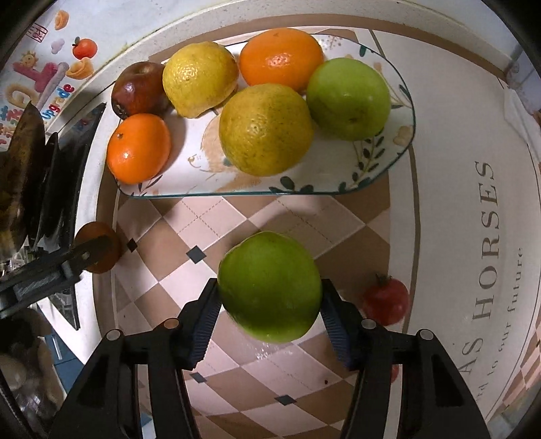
Which has the larger distance to the camera, the green apple at (x=348, y=98) or the red apple at (x=140, y=89)?
Answer:
The red apple
how about the small red fruit at (x=387, y=301), is it farther than 200 millimetres from the camera
Answer:
No
How far away does the surface at (x=233, y=384) sit from the point where this was shot? (Unit: millimetres)
Answer:
144 millimetres
How far do you reckon the small red fruit at (x=387, y=301) is from the green apple at (x=348, y=98)? (Unit: millimetres)
Answer:
114 millimetres
camera to the surface at (x=358, y=206) distance pls
(Unit: millimetres)
Answer:
133 millimetres
The surface at (x=330, y=86) is how far from the camera? (Unit: millimetres)
Answer:
88 millimetres
What is the distance between the camera and the surface at (x=209, y=265)? (Unit: millimetres)
Answer:
156 millimetres
Any idea how far the red apple at (x=140, y=89) is from the surface at (x=209, y=265)? (Unit: millimetres)
Answer:
166 millimetres
